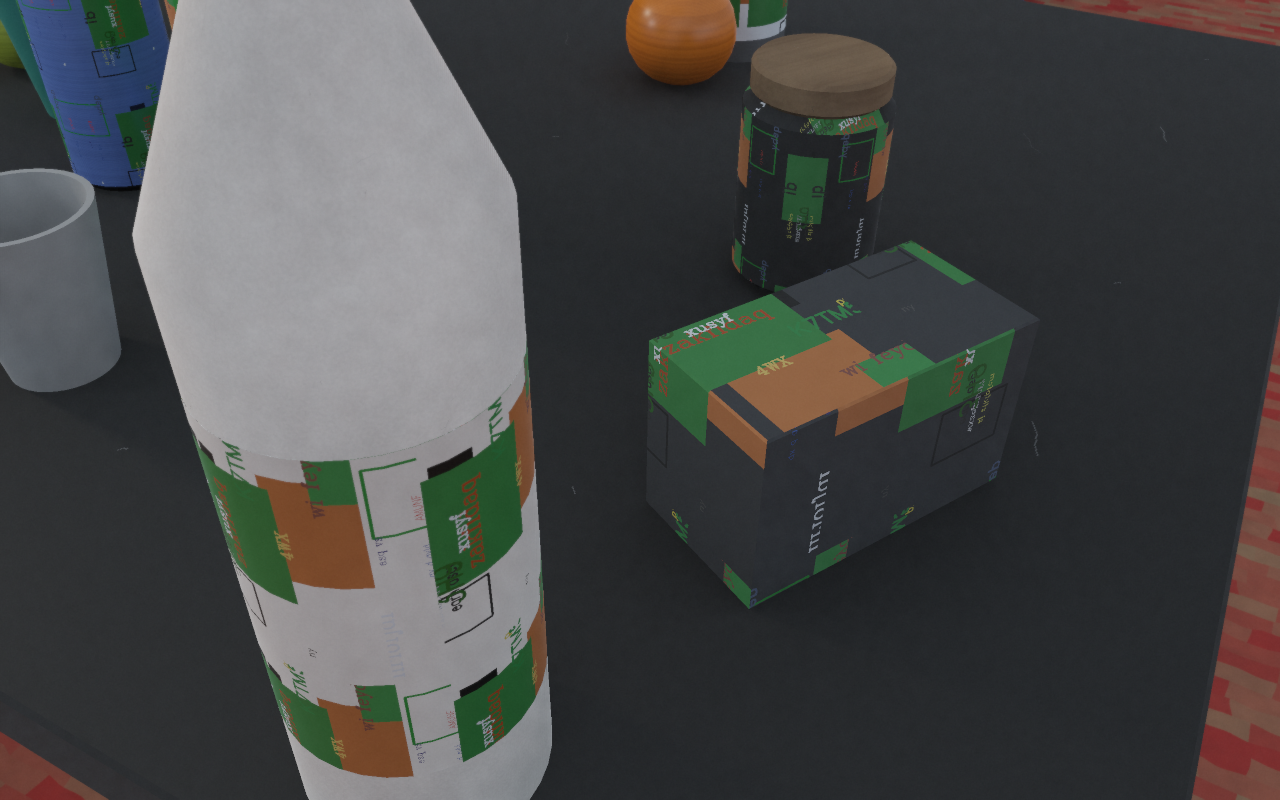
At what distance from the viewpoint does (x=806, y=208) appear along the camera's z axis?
501mm

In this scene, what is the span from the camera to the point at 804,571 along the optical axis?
39.5cm

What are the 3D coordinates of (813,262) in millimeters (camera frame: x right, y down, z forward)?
(80, -63, 518)

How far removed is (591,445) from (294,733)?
186 mm

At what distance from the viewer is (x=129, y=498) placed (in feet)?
1.41

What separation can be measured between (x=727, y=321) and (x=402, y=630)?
177mm

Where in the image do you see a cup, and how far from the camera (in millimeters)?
[53, 282], 445 millimeters

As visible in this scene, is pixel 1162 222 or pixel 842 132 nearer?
pixel 842 132

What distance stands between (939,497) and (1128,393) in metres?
0.12

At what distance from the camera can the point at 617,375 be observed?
19.33 inches

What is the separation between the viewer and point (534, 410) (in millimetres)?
472

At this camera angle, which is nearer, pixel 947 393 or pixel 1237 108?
pixel 947 393

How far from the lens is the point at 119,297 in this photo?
0.54m

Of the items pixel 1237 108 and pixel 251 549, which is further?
pixel 1237 108

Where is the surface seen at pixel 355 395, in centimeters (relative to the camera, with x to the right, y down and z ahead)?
(-5.4, -0.1, 21.3)

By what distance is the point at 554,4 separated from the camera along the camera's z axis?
33.42 inches

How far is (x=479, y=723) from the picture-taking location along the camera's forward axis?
29.0 cm

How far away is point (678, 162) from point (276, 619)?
0.44 metres
